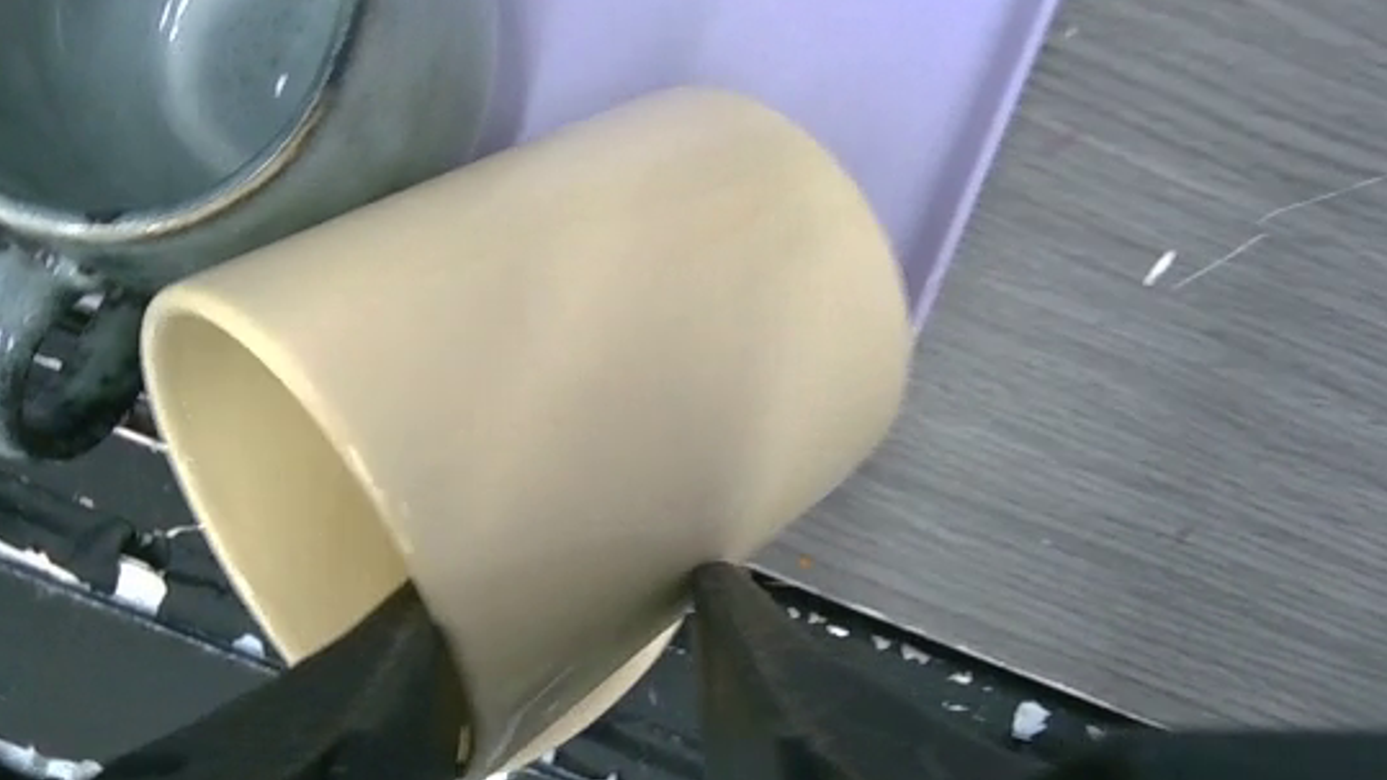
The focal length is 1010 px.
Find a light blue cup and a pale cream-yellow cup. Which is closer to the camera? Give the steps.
Light blue cup: at (165, 50), depth ≈ 21.9 cm
Pale cream-yellow cup: at (554, 379), depth ≈ 12.9 cm
Comparison: 12.9 < 21.9
Closer: pale cream-yellow cup
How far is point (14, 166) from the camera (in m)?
0.158
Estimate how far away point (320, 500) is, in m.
0.179
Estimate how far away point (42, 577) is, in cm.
24.6
